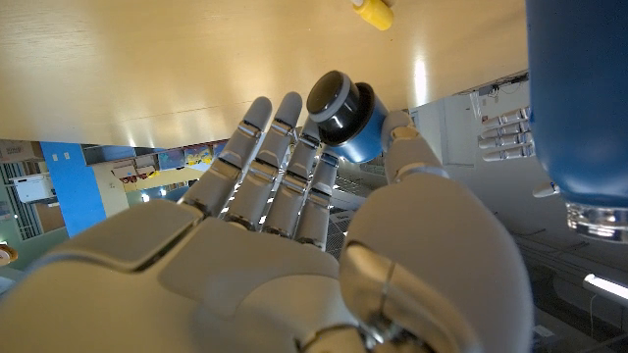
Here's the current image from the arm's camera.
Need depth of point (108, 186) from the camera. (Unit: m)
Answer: 4.181 m
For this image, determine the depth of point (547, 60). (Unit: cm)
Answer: 12.9 cm
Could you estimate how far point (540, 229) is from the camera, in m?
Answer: 3.169 m
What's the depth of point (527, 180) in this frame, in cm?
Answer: 319.9 cm
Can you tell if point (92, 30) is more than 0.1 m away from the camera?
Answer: yes
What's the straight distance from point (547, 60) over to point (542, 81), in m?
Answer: 0.011 m
